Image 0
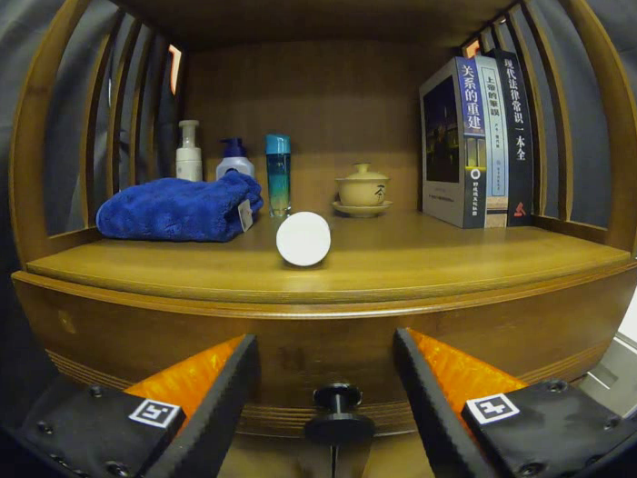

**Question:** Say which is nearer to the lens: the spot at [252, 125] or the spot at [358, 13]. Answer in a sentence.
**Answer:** The spot at [358, 13] is closer.

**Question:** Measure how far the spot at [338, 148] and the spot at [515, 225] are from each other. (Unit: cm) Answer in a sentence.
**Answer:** I'd say 37.4 cm.

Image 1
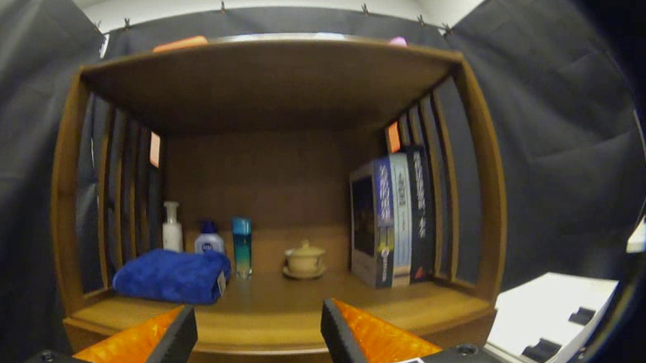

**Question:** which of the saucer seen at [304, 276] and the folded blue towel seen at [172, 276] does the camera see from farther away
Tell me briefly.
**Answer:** The saucer.

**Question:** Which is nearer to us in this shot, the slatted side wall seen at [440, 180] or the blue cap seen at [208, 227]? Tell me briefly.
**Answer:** The slatted side wall, by the look of it.

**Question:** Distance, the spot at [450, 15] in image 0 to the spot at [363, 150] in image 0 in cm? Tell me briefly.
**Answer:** About 37.7 cm.

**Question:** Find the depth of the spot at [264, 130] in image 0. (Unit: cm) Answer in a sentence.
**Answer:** The camera is 56.9 cm from the spot at [264, 130] in image 0.

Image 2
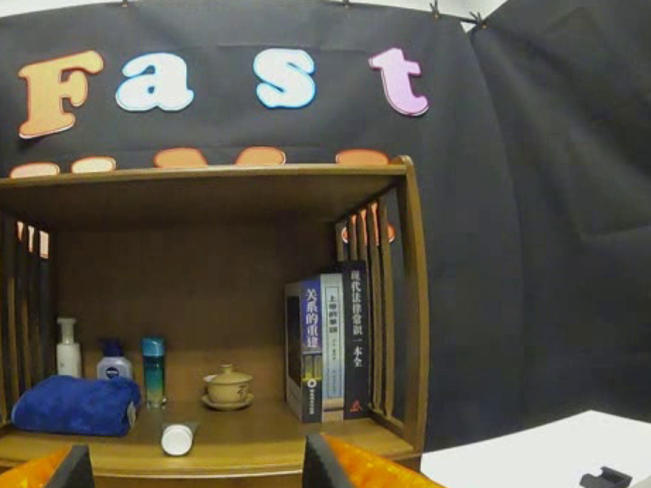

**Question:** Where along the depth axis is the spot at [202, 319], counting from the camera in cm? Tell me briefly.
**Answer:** Estimated at 85.4 cm.

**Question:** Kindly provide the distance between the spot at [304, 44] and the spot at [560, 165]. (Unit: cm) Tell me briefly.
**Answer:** Around 101.2 cm.

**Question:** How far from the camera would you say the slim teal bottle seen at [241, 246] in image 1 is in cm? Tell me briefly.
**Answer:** About 58.1 cm from the camera.

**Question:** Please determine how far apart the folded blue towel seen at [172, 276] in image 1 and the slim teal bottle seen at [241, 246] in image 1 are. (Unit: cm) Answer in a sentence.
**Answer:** I get 21.8 cm.

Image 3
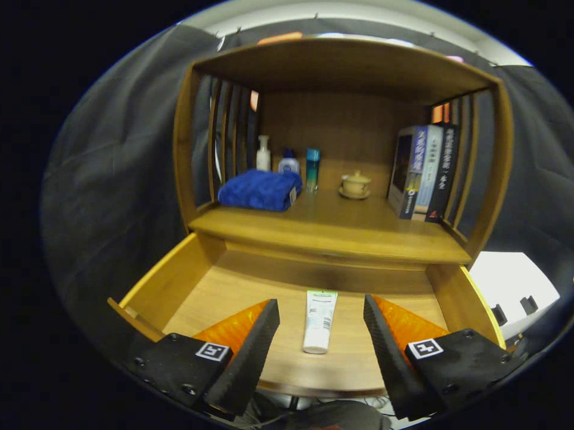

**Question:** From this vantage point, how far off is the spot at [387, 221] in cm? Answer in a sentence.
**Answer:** The camera is 37.2 cm from the spot at [387, 221].

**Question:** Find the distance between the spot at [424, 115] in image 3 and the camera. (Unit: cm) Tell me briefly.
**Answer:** About 40.2 cm.

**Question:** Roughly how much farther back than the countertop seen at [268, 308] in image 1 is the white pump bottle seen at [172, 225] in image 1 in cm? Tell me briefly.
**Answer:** 19.9 cm.

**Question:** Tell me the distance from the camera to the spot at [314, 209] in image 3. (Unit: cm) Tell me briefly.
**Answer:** Estimated at 45.7 cm.

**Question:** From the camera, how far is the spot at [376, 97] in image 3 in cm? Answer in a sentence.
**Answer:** The depth is 43.5 cm.

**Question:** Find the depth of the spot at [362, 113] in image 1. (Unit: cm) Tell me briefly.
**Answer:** Depth: 56.7 cm.

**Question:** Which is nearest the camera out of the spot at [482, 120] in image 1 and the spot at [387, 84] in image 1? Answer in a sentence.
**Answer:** The spot at [482, 120] in image 1 is in front.

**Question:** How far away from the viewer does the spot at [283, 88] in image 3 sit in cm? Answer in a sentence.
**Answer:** It's about 50.1 cm away.

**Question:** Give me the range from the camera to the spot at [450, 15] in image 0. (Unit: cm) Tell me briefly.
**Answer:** Around 35.9 cm.

